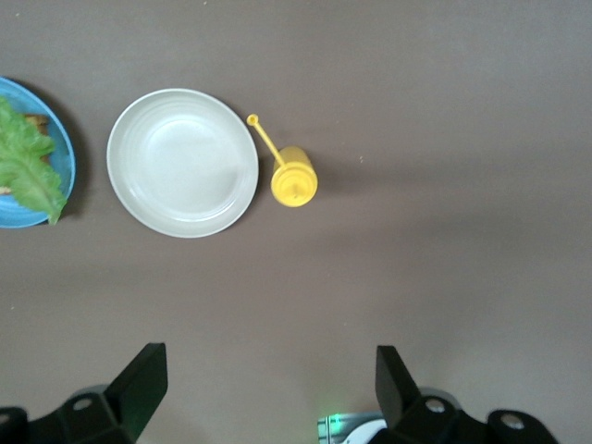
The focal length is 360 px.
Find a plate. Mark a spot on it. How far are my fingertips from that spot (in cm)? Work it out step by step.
Where the fingertips would meet: pixel (274, 353), depth ≈ 16.4 cm
Plate: pixel (183, 166), depth ≈ 49.8 cm
Forward = object depth − fingertip depth = 49.8 − 16.4 = 33.4 cm
Right of the fingertips ≈ -14.9 cm
Down from the fingertips ≈ -14.0 cm
Total distance = √(forward² + right² + down²) = √(33.4² + (-14.9)² + (-14.0)²) = 39.2 cm
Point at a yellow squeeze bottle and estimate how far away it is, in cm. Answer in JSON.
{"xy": [294, 182], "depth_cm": 36.1}
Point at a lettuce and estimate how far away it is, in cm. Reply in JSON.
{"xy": [31, 179], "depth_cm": 46.1}
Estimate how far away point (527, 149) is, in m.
0.516
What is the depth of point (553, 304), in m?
0.606
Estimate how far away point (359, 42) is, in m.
0.461
